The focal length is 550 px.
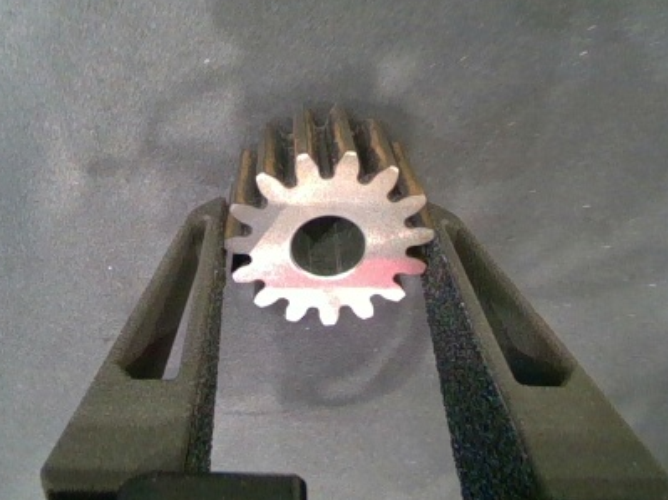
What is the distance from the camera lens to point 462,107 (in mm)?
126

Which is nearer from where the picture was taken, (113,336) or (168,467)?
(168,467)

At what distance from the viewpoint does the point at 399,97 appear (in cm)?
12.2

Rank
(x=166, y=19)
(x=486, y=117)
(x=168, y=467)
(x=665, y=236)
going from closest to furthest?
(x=168, y=467) < (x=166, y=19) < (x=486, y=117) < (x=665, y=236)

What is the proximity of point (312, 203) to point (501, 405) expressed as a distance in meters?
0.049

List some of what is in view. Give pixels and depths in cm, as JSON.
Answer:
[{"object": "smaller gear", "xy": [327, 246], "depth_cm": 11.9}]

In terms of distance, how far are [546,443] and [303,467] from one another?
14.2 centimetres

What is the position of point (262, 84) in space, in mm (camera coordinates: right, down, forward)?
(-16, -36, 117)

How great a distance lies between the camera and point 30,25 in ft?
0.343

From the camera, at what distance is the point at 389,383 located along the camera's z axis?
6.94 inches

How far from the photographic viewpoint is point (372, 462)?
0.199 meters

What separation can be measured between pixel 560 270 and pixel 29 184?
14.1 centimetres

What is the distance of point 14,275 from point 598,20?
153 millimetres

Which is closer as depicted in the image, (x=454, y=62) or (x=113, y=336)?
(x=454, y=62)

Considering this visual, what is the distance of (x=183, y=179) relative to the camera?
128 mm

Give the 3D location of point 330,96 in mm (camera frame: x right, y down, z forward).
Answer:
(-1, -34, 120)

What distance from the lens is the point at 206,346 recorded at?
0.085 metres

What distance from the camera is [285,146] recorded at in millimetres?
119
